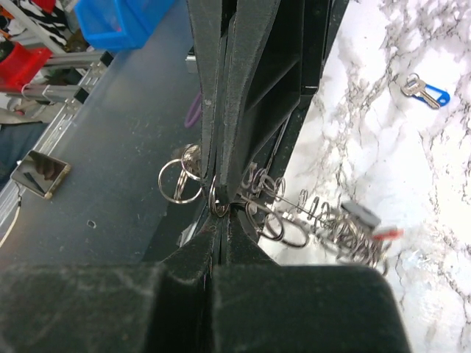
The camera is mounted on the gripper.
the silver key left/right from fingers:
Right 0.231 metres
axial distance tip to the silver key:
0.235 metres
